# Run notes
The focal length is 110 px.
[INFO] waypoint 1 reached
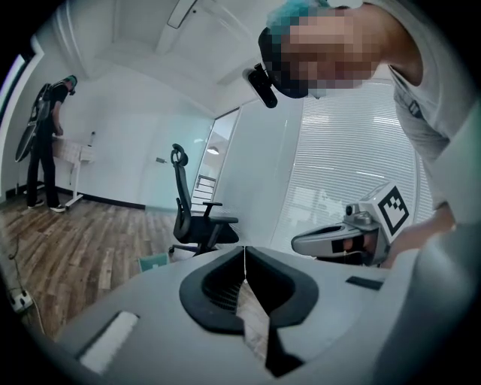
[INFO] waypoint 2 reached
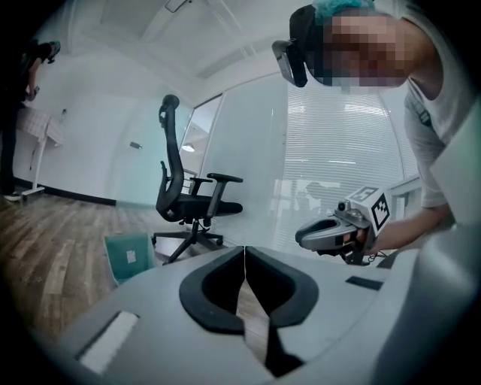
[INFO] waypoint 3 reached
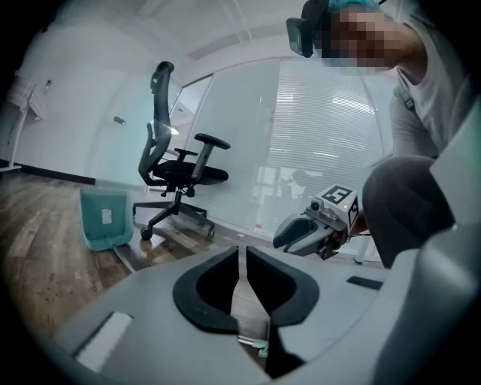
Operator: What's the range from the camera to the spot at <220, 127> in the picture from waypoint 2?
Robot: 5.0 feet
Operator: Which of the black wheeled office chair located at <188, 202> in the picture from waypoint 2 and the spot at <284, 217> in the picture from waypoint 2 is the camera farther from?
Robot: The spot at <284, 217> in the picture from waypoint 2
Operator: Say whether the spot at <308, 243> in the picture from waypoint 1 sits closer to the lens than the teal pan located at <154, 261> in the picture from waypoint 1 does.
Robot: Yes
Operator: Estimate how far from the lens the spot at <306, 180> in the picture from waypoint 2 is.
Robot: 2.9 feet
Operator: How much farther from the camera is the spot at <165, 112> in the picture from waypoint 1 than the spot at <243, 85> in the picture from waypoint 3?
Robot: 1.7 feet
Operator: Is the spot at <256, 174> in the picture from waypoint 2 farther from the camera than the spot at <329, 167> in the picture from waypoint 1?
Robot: Yes
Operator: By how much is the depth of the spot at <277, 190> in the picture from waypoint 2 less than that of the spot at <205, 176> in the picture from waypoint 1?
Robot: 6.0 feet
